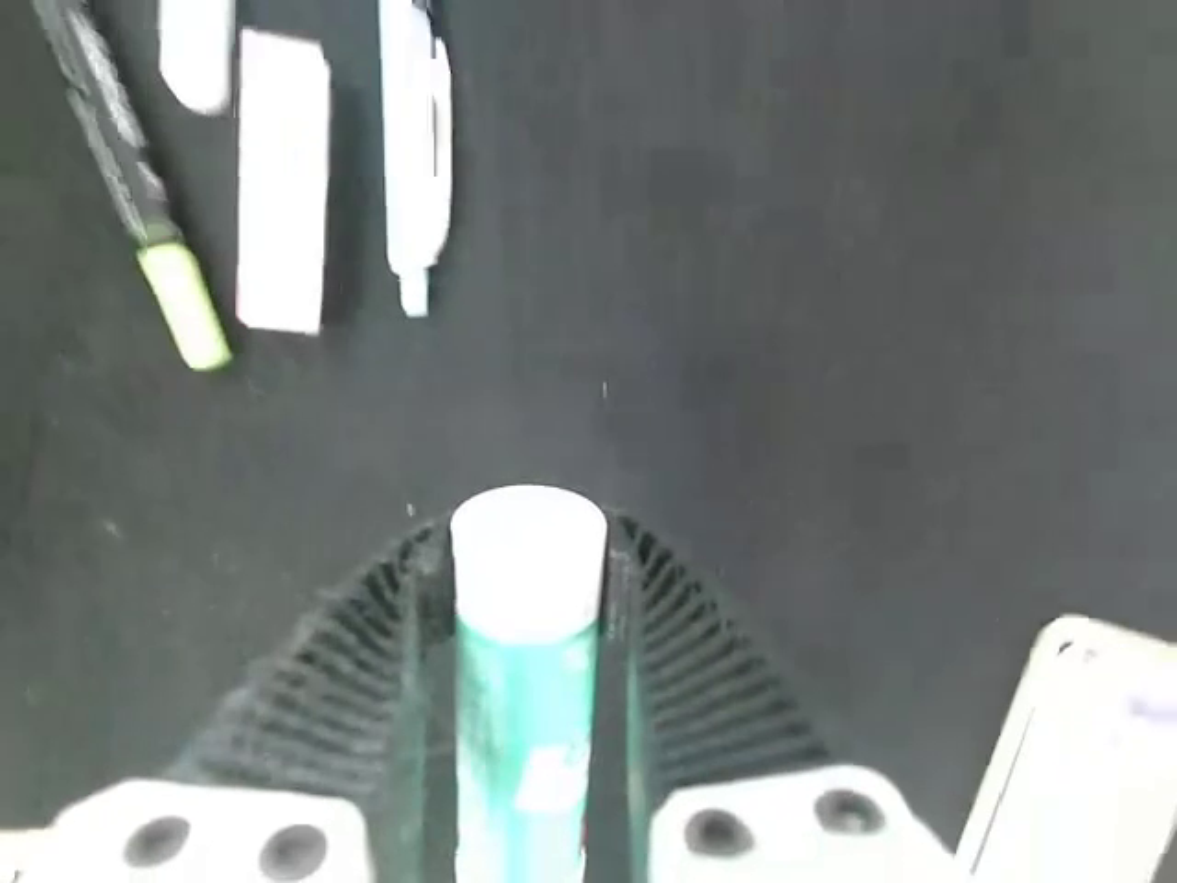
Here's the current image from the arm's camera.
Question: How far away does the small pale eraser located at 284,129 sit from the point where this was shot?
Answer: 18.0 centimeters

Question: How long does the small pale eraser located at 284,129 measure from end to end?
Answer: 6.7 centimeters

Question: Identify whichever of the green-and-white glue stick located at 554,598 and the white pen located at 414,59 lies farther from the camera.
Answer: the white pen

